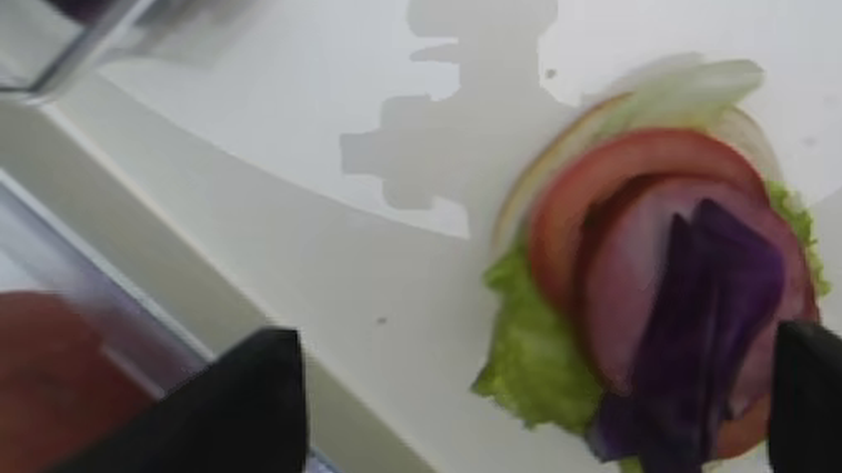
Prompt: From the tips of the fingers, how far is it to the tomato slice at (573,209) (centimeters)?
Response: approx 7.9 centimeters

